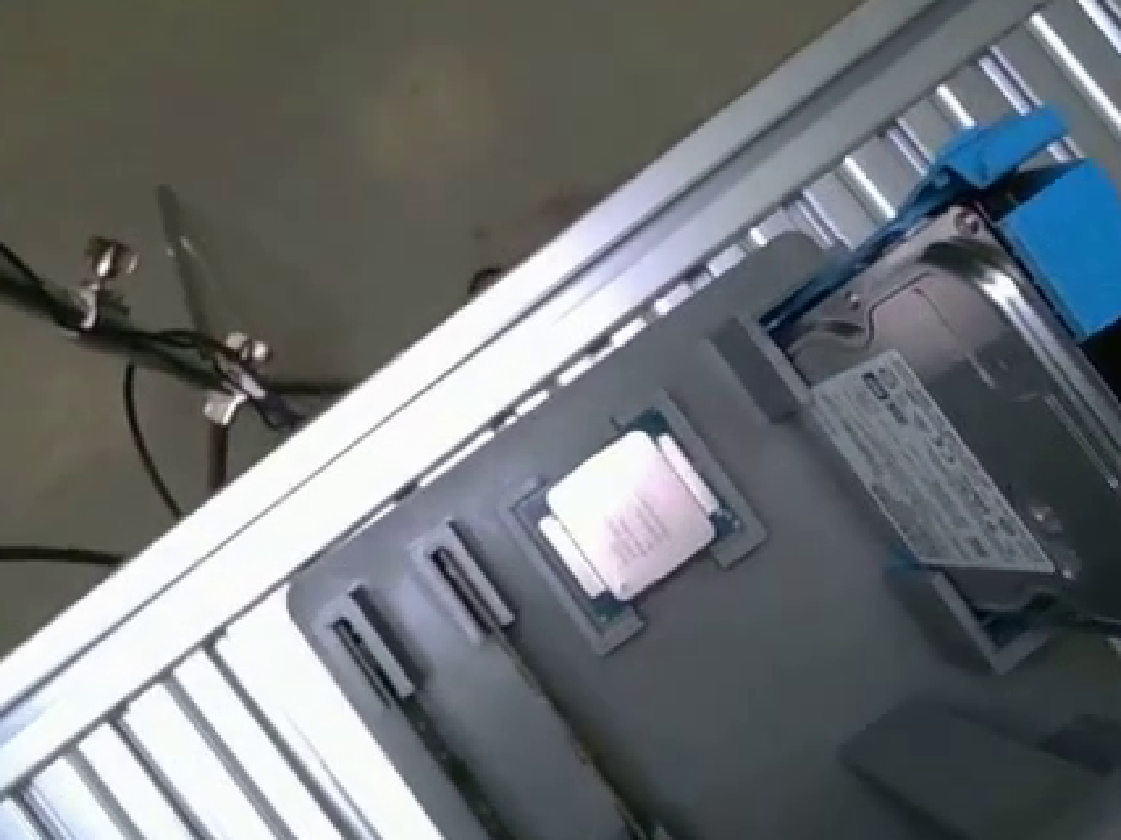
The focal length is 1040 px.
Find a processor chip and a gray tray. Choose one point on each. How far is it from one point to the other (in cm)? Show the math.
Processor chip: pixel (626, 510), depth ≈ 31.6 cm
Gray tray: pixel (804, 707), depth ≈ 32.4 cm
Gap across the image ≈ 8.5 cm
Depth gap = 32.4 − 31.6 = 0.8 cm
Straight-line distance = √(gap across the image² + depth gap²) = √(8.5² + 0.8²) = 8.5 cm
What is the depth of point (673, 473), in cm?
31.7
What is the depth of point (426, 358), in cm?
34.2
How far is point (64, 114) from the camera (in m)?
1.233
